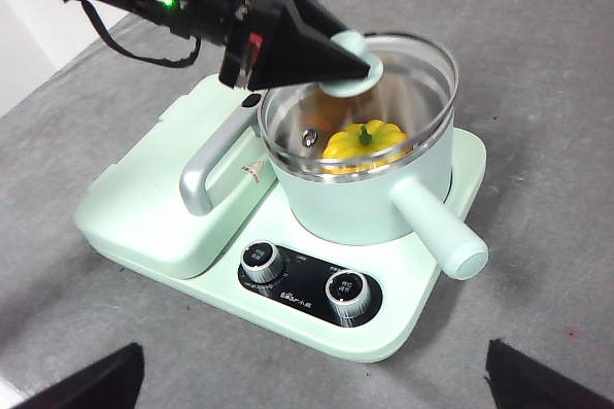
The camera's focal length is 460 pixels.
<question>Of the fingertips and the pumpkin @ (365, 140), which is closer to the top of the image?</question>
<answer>the pumpkin @ (365, 140)</answer>
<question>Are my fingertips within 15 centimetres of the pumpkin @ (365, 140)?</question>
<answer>nope</answer>
